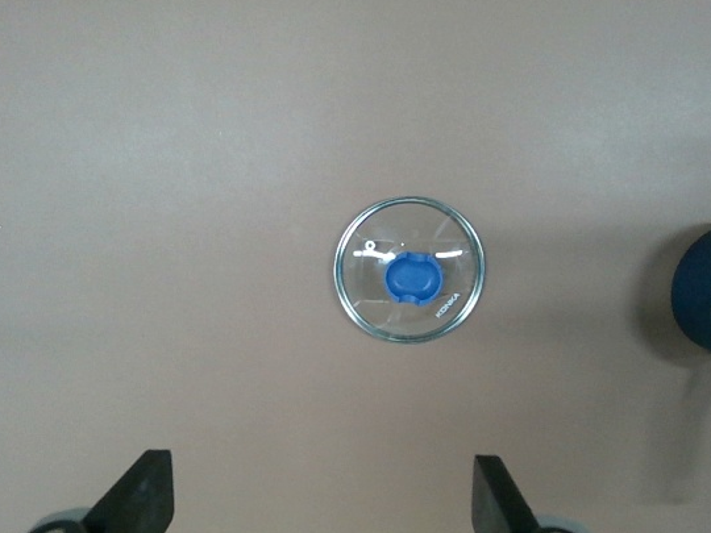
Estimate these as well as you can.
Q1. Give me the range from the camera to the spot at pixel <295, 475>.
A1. ~0.639 metres

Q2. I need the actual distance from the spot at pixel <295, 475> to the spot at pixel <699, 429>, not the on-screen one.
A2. ~0.510 metres

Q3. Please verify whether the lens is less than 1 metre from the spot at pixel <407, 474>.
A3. yes

